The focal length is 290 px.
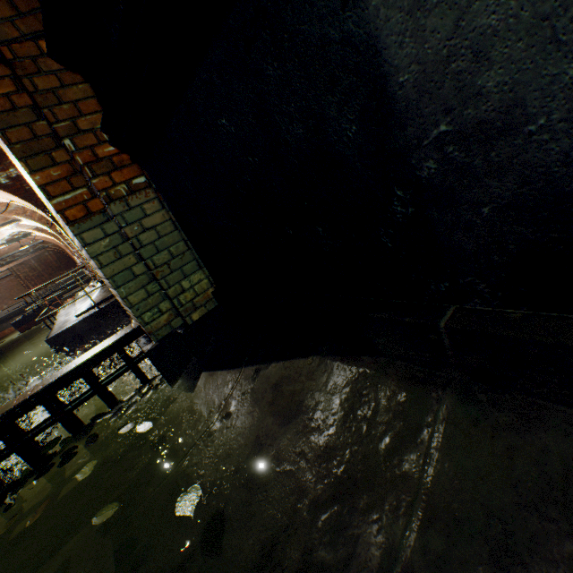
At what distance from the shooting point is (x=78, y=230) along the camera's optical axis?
6.93 ft

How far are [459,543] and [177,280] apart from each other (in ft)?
7.36

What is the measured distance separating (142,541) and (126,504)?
33cm

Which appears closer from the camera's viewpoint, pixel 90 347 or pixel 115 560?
pixel 115 560

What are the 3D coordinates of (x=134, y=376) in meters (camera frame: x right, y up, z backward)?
(-1.66, -0.98, -3.12)

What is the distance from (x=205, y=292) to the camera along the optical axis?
8.29 feet

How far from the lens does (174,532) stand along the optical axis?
135 cm

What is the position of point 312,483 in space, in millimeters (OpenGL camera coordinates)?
(103, -793, -1151)

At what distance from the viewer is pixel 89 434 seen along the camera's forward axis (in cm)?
243

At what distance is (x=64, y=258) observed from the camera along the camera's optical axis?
2966 cm

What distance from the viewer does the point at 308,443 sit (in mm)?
1270

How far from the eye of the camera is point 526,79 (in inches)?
22.5

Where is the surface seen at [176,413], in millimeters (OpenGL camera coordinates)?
(-813, -940, -2125)

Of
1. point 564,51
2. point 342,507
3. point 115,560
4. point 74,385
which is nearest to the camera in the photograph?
point 564,51

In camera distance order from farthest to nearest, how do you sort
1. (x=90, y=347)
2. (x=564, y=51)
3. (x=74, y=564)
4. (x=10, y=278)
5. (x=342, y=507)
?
(x=10, y=278), (x=90, y=347), (x=74, y=564), (x=342, y=507), (x=564, y=51)

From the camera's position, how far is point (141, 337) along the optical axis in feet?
9.06

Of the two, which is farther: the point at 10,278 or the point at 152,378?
the point at 10,278

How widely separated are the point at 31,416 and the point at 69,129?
80.7 feet

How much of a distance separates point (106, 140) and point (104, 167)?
0.66 ft

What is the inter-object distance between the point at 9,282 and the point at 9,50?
4565 cm

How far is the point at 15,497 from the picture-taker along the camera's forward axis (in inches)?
87.7

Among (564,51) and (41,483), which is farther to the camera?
(41,483)

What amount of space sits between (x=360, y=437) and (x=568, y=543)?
59 cm
